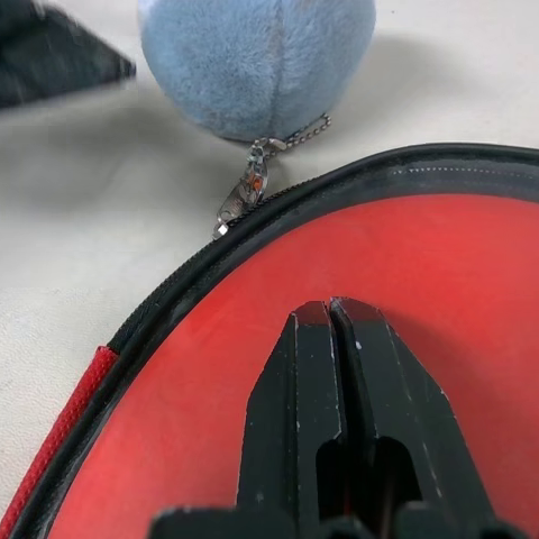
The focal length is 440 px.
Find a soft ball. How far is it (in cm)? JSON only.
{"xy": [253, 70], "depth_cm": 12.7}
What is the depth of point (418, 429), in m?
0.062
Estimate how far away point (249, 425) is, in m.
0.065
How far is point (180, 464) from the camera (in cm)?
9.5
